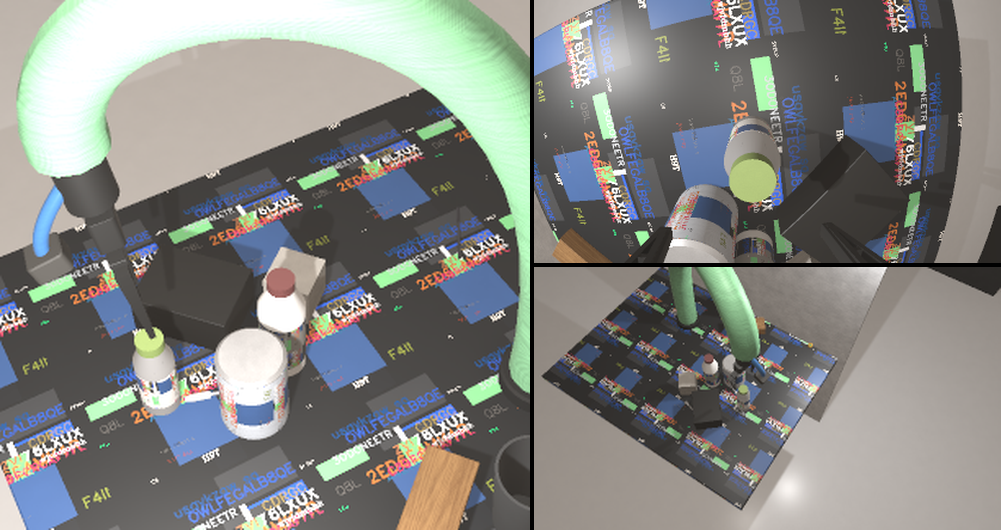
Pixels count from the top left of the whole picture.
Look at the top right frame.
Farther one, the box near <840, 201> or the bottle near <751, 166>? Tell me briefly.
Probably the box.
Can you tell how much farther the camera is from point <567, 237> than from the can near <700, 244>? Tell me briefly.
9.0 centimeters.
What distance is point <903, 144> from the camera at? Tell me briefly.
About 28.4 centimeters.
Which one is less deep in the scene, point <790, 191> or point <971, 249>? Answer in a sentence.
Point <790, 191> is closer.
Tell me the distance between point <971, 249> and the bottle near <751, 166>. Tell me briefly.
About 243.7 centimeters.
